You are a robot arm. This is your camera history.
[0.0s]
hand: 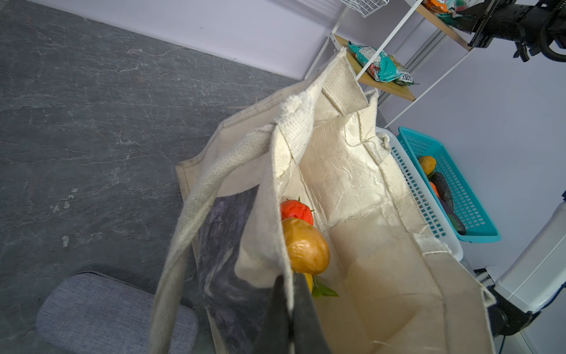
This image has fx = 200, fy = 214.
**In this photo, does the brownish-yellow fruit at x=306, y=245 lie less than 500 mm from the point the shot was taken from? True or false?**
True.

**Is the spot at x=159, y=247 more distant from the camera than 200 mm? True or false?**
True.

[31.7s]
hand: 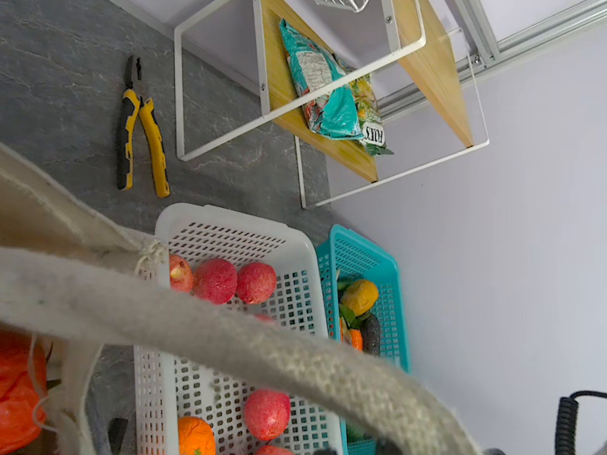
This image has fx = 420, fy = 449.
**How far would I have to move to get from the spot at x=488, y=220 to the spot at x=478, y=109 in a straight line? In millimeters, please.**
Approx. 210 mm.

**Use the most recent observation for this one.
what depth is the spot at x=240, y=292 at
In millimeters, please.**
Approx. 591 mm.

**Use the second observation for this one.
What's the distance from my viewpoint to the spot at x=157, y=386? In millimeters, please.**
Approx. 418 mm.

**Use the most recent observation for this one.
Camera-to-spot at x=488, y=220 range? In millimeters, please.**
Approx. 780 mm.

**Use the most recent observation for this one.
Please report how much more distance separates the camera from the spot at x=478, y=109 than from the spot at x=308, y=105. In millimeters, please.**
Approx. 254 mm.

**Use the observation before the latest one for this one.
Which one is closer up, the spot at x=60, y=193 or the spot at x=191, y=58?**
The spot at x=60, y=193.

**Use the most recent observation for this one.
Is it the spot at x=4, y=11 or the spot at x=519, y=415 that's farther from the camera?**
The spot at x=519, y=415.

